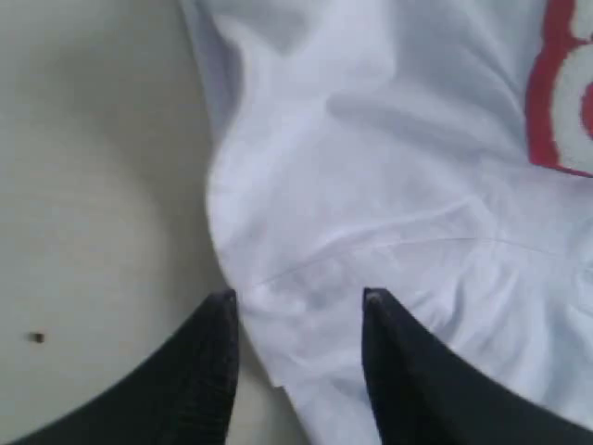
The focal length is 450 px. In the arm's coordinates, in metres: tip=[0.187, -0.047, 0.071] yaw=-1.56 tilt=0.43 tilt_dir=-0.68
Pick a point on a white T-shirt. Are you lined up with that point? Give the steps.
White T-shirt: at (371, 185)
Where the gripper would land: (252, 276)
Offset right in the picture ≈ 0.061 m
Offset up in the picture ≈ 0.036 m
Picture right, in the arm's axes = (cos(yaw), sin(yaw)) = (cos(-1.56), sin(-1.56)) = (0.011, -1.000)
Picture up, in the arm's axes = (-sin(yaw), cos(yaw)) = (1.000, 0.011)
Move = offset right × picture right + offset up × picture up = 0.061 × (0.011, -1.000) + 0.036 × (1.000, 0.011) = (0.037, -0.061) m
Goal = tip + move = (0.187, -0.047) + (0.037, -0.061) = (0.224, -0.108) m
Length of the move = √(0.037² + (-0.061)²) = 0.071 m
Lined up (within 0.02 m)? 0.071 ≥ 0.02, so no
